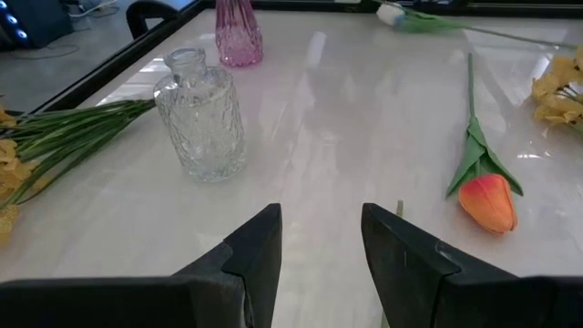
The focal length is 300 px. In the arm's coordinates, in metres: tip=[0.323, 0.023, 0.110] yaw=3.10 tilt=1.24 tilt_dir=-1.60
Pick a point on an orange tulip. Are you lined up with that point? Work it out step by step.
Orange tulip: pixel (486, 201)
Where the gripper would land if it went straight down: below the picture
Gap right in the picture ≈ 0.126 m
Gap up in the picture ≈ 0.074 m
Picture right, in the arm's axes = (cos(yaw), sin(yaw)) = (cos(3.10), sin(3.10)) = (-0.999, 0.042)
Picture up, in the arm's axes = (-sin(yaw), cos(yaw)) = (-0.042, -0.999)
Move = gap right × picture right + gap up × picture up = 0.126 × (-0.999, 0.042) + 0.074 × (-0.042, -0.999) = (-0.129, -0.069) m
Goal = tip + move = (0.323, 0.023) + (-0.129, -0.069) = (0.194, -0.046) m
Distance to move = √((-0.129)² + (-0.069)²) = 0.146 m
Lined up (within 0.02 m)? 0.146 ≥ 0.02, so no
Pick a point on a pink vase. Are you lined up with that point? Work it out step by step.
Pink vase: pixel (240, 40)
Where the gripper would land if it went straight down: below the picture
Gap right in the picture ≈ -0.089 m
Gap up in the picture ≈ 0.364 m
Picture right, in the arm's axes = (cos(yaw), sin(yaw)) = (cos(3.10), sin(3.10)) = (-0.999, 0.042)
Picture up, in the arm's axes = (-sin(yaw), cos(yaw)) = (-0.042, -0.999)
Move = gap right × picture right + gap up × picture up = -0.089 × (-0.999, 0.042) + 0.364 × (-0.042, -0.999) = (0.074, -0.367) m
Goal = tip + move = (0.323, 0.023) + (0.074, -0.367) = (0.397, -0.344) m
Distance to move = √(0.074² + (-0.367)²) = 0.374 m
Lined up (within 0.02 m)? 0.374 ≥ 0.02, so no
